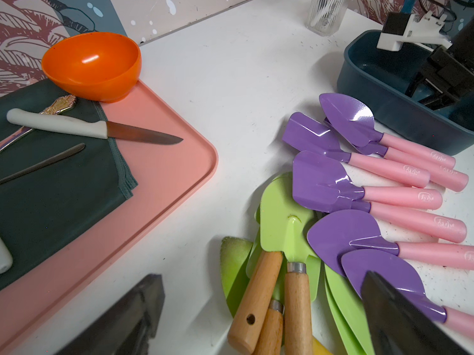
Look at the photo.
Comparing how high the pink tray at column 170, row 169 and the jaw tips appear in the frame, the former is higher.
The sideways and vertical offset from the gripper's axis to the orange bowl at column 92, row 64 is 249 mm to the left and 65 mm up.
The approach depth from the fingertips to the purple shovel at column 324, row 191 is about 151 mm.
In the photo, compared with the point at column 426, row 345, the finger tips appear higher.
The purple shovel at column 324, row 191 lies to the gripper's right.
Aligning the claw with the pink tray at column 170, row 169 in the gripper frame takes 117 mm to the left and 43 mm down.
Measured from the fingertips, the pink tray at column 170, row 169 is 214 mm away.
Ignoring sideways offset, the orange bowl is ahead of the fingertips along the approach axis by 276 mm.
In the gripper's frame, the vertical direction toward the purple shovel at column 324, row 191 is down.
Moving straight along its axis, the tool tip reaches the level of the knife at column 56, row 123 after 194 mm.
